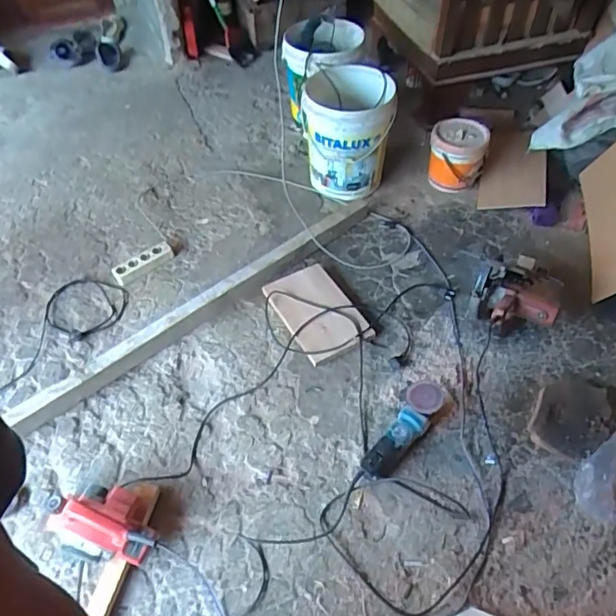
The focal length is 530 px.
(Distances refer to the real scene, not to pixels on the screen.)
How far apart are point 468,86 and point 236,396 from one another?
157.9 centimetres

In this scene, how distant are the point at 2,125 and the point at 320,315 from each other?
162.2cm

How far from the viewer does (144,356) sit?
4.804 ft

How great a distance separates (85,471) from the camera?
1.31 metres

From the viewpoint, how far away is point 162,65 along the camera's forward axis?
2.43m

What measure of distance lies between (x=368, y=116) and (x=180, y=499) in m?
1.22

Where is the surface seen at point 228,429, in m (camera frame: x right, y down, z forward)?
(-0.209, 0.320, 1.389)

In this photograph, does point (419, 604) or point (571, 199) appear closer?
point (419, 604)

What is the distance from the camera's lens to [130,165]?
1978 mm

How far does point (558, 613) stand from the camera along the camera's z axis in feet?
3.62

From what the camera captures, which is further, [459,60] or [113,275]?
[459,60]

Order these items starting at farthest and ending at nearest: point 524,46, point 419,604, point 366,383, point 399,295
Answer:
point 524,46 > point 399,295 > point 366,383 > point 419,604

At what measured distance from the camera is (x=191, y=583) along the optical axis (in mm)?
1153

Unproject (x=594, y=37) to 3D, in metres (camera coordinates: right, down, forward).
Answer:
(1.147, -1.080, 2.116)

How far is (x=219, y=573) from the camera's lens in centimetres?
116.4

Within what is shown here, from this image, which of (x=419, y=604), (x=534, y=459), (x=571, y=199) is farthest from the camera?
(x=571, y=199)

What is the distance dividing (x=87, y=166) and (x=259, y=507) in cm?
144.8

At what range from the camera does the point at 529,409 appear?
1388mm

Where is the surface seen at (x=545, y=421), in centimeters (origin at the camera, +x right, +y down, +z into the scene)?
(61.4, 29.4, 136.8)

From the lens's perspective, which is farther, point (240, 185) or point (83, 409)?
point (240, 185)

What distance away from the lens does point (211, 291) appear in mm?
1591

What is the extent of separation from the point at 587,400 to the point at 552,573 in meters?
0.46

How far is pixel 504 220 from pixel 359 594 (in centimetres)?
128.0
